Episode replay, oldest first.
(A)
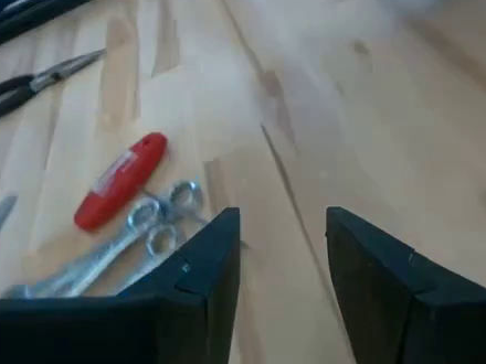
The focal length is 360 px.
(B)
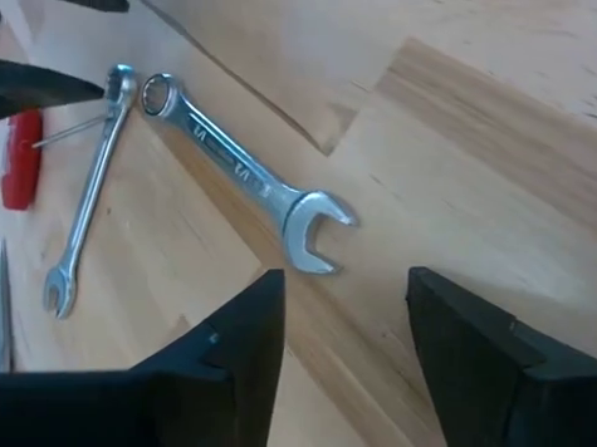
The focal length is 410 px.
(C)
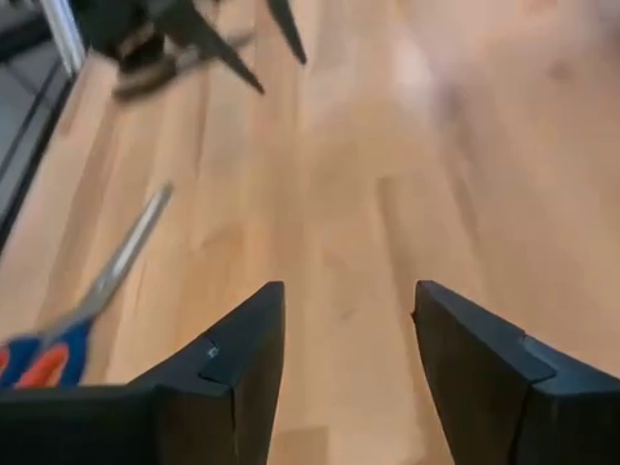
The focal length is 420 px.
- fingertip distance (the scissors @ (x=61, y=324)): 0.260 m
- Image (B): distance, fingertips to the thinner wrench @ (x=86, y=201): 0.158 m
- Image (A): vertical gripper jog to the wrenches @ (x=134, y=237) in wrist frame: down by 0.053 m
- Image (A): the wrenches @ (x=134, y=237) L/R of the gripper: left
